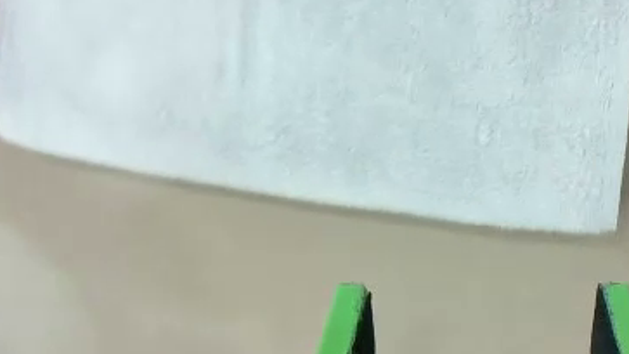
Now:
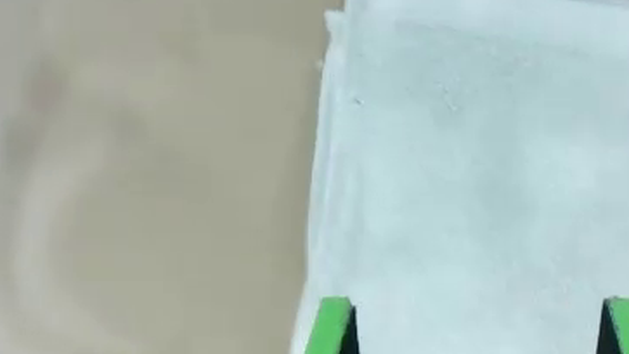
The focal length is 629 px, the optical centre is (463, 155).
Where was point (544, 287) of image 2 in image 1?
[136, 104]
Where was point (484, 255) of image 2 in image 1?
[97, 82]
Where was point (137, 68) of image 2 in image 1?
out of view
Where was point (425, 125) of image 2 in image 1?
out of view
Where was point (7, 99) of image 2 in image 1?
out of view
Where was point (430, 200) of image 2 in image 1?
[65, 45]
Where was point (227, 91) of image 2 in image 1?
out of view
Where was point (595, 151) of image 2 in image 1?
out of view
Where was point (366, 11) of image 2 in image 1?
out of view
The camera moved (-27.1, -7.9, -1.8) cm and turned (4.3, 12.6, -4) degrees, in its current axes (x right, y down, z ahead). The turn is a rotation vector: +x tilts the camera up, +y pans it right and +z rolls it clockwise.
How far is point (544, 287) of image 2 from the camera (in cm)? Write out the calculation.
Same point in image 1: (136, 104)
Lens distortion: too large to triangulate
Depth ≈ 27.6 cm
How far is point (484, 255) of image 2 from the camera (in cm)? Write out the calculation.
Same point in image 1: (97, 82)
Lens distortion: too large to triangulate
Depth ≈ 27.5 cm
